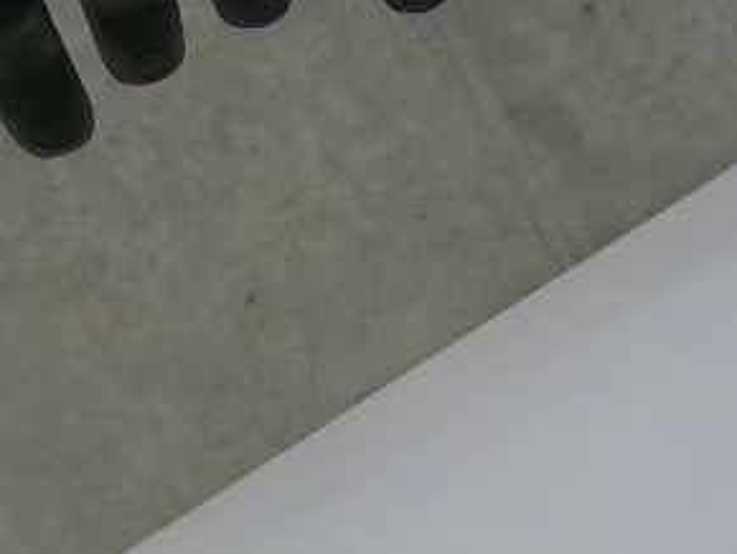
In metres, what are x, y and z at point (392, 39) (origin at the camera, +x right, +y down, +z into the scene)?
(0.017, -0.157, 0.689)

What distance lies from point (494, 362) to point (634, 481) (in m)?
0.23

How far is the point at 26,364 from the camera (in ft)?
2.13

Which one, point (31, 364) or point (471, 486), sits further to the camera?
point (31, 364)

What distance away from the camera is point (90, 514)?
0.66m

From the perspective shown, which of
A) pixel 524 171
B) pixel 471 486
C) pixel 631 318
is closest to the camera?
pixel 471 486

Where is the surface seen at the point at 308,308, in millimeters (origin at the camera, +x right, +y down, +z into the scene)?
(-40, 23, 685)

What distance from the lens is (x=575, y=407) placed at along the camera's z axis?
51.3 centimetres

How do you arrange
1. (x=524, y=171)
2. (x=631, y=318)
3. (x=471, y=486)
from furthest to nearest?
1. (x=524, y=171)
2. (x=631, y=318)
3. (x=471, y=486)

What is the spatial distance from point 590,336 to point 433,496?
0.16 meters

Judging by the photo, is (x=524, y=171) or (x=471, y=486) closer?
(x=471, y=486)

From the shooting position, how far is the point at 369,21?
26.98 inches

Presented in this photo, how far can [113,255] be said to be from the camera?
0.66 metres

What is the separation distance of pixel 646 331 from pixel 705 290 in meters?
0.04

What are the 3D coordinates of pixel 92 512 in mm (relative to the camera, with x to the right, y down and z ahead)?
(-182, 156, 662)

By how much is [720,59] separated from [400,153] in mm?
255

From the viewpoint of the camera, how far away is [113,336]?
2.167 feet

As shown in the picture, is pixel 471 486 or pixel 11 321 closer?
pixel 471 486

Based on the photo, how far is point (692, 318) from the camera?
53.7 centimetres

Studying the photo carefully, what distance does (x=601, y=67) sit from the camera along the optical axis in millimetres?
721

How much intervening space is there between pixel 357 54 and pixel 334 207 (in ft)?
0.33

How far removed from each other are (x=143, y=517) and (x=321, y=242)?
0.22 meters

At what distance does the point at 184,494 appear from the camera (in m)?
0.67
